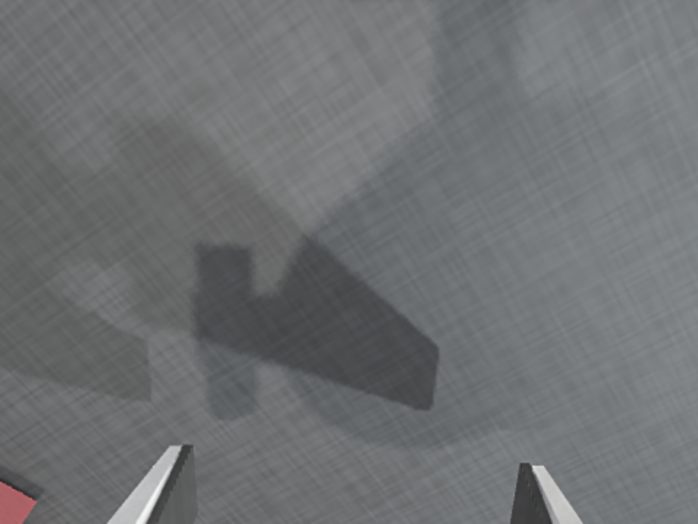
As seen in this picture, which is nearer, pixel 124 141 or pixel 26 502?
pixel 124 141

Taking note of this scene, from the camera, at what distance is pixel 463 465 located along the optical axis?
0.14 meters

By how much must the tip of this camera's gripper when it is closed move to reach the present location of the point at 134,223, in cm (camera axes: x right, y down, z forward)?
(-4.7, -5.3, 0.8)

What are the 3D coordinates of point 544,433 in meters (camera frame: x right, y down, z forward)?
(0.048, 0.042, 0.140)

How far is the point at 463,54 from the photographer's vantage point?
10.8 centimetres

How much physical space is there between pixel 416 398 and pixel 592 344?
0.04 metres

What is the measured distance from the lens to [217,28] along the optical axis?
107 mm

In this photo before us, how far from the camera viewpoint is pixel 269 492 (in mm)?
149

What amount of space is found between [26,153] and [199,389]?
0.06m

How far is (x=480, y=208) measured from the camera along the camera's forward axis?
119 mm

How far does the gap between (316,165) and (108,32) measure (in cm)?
4.6

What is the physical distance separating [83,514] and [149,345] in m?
0.06

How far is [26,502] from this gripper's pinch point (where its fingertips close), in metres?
0.09

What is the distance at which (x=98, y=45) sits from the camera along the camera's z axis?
0.11m

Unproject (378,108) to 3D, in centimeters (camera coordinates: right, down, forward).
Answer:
(0.6, -3.0, 11.2)

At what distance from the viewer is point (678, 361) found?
132mm

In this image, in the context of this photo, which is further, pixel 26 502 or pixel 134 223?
pixel 26 502

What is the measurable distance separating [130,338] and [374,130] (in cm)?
7.3

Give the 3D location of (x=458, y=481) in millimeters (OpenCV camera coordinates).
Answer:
(28, 56, 146)

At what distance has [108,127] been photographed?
11.4cm

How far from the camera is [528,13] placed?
0.10 m
